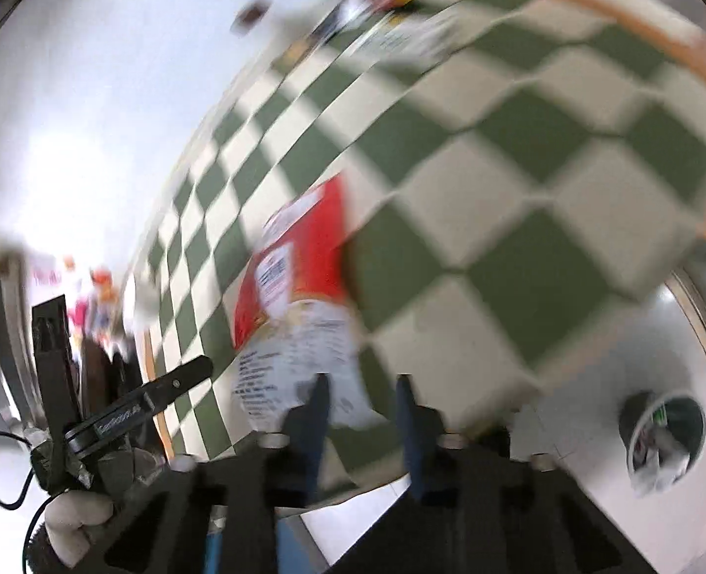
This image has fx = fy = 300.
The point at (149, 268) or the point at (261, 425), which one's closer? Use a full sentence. Looking at the point at (261, 425) and the point at (149, 268), what sits nearer the lens is the point at (261, 425).
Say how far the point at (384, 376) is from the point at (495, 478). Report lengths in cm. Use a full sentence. The actual distance between the point at (384, 376) and the point at (495, 478) is close to 13.8 centimeters.
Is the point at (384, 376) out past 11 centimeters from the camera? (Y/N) Y.
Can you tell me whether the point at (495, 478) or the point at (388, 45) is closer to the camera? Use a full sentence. Looking at the point at (495, 478) and the point at (388, 45), what sits nearer the lens is the point at (495, 478).
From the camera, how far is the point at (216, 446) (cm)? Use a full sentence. The z-distance from the camera to the point at (216, 446) is 32.5 centimeters.
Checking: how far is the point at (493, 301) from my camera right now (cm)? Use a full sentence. The distance from the camera to the point at (493, 301) is 16.3 centimeters.
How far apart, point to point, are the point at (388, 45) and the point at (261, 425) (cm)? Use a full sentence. The 3D distance between the point at (388, 45) and the point at (261, 425) comes to 41.2 centimeters.
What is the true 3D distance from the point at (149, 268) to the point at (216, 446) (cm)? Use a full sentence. The 3D distance between the point at (149, 268) and the point at (216, 446) comes to 40.3 centimeters.
